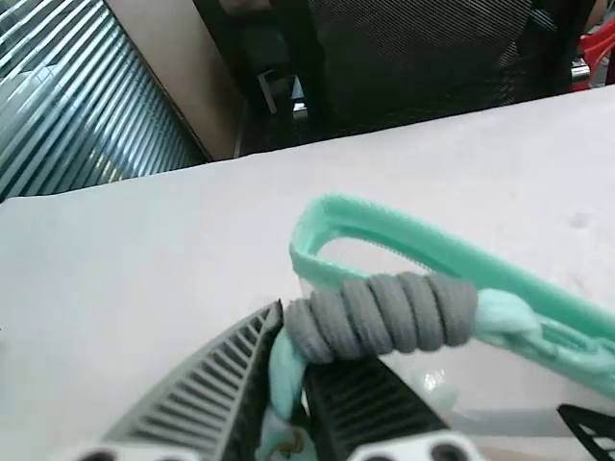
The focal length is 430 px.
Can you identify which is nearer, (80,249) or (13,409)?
(13,409)

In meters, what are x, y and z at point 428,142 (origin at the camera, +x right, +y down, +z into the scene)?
(0.135, -0.101, 0.490)

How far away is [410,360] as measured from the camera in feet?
1.060

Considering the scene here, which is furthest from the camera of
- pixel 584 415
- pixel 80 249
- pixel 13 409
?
pixel 80 249

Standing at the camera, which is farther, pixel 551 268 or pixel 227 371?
pixel 551 268

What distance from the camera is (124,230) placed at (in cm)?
50.7

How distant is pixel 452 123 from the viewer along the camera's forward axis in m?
0.504

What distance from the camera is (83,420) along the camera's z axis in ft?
1.151

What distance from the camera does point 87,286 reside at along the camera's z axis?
45.7cm

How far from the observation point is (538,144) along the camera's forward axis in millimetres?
448

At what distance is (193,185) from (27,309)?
22.1 cm

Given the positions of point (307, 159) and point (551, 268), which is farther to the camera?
point (307, 159)

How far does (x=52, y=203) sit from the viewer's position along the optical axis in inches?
23.00

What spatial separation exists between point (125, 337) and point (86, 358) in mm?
37

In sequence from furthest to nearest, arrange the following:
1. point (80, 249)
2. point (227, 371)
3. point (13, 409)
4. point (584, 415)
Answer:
point (80, 249) → point (13, 409) → point (584, 415) → point (227, 371)

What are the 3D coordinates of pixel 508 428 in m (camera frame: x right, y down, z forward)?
(0.128, 0.126, 0.278)

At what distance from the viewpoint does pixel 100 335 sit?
40.7 centimetres

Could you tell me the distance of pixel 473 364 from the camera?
1.021 feet

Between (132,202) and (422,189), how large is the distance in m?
0.351

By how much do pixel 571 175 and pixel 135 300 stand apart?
0.436 metres

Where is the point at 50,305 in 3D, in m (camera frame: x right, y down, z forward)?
(-0.266, 0.076, 0.449)

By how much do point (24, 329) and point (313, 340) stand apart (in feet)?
1.460
